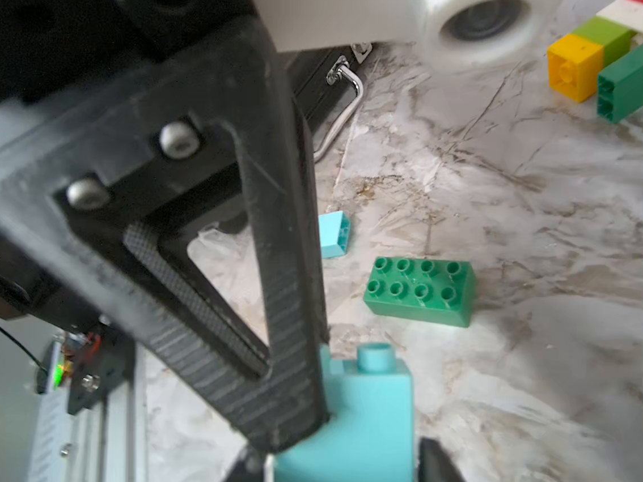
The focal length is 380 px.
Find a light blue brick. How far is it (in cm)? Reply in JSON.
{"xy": [345, 478], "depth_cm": 8.3}
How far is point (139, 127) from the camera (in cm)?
7.0
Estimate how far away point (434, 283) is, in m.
0.230
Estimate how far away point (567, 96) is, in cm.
28.4
